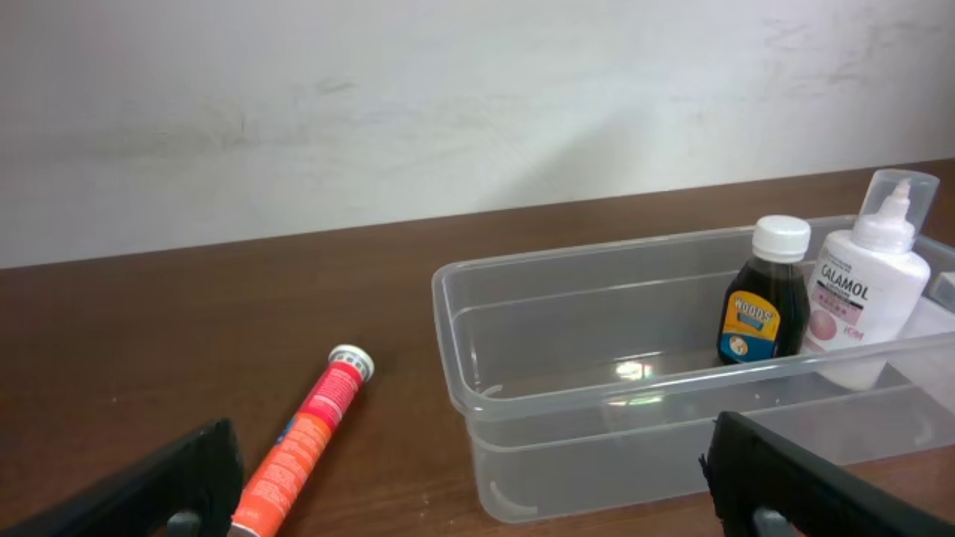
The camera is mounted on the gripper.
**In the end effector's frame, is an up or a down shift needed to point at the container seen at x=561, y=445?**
down

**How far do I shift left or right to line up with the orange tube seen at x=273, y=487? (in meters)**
left by 0.111 m

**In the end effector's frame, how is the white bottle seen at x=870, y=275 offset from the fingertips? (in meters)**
right by 0.244 m, down by 0.062 m and forward by 0.197 m

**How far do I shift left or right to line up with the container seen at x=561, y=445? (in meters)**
right by 0.039 m

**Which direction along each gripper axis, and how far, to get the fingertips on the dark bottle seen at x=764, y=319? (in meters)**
right by 0.189 m, down by 0.097 m and forward by 0.201 m

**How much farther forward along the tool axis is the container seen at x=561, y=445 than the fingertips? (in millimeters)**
approximately 98 mm

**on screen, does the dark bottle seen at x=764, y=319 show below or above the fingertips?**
above

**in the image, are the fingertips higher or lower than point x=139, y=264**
lower

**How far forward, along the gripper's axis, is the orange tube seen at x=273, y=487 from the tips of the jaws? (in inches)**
approximately 4.4 in

